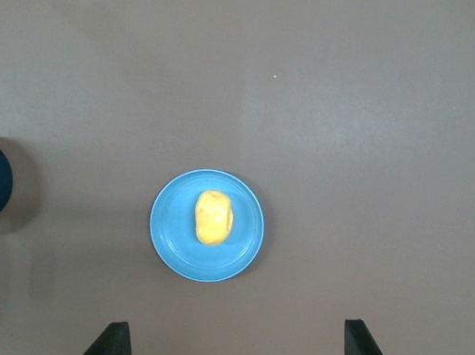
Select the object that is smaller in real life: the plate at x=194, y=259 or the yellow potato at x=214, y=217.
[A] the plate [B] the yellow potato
[B] the yellow potato
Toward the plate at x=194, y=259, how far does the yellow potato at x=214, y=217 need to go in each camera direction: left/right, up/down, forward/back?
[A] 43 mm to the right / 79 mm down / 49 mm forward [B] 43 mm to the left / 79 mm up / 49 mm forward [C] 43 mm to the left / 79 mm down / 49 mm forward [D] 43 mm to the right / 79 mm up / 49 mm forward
[C] 43 mm to the left / 79 mm down / 49 mm forward
